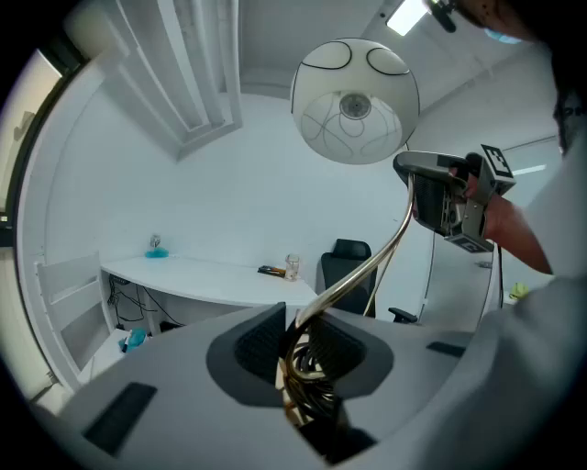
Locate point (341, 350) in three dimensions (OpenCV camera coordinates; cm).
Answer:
(2.7, 6.5, 6.3)

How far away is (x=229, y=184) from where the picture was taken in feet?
3.351

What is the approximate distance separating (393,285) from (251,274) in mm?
1503

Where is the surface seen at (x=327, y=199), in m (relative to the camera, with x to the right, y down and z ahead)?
(0.295, -0.314, 1.178)

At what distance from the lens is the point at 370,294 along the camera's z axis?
1018 mm

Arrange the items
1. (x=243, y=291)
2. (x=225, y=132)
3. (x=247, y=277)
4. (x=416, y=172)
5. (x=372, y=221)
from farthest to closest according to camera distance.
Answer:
1. (x=372, y=221)
2. (x=225, y=132)
3. (x=247, y=277)
4. (x=243, y=291)
5. (x=416, y=172)

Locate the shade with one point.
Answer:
(357, 101)

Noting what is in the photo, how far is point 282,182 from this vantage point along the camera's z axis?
1.103 meters

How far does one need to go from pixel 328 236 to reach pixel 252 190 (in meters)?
0.744

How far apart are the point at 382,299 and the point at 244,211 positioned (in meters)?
1.656

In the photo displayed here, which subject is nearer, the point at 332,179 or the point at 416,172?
the point at 416,172

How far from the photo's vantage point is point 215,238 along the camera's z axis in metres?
1.001

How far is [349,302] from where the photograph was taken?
973 millimetres

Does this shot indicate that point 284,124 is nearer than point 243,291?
No

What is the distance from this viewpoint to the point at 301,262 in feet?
3.730

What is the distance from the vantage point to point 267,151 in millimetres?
1079

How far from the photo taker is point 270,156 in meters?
1.083

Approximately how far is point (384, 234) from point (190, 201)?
6.068ft
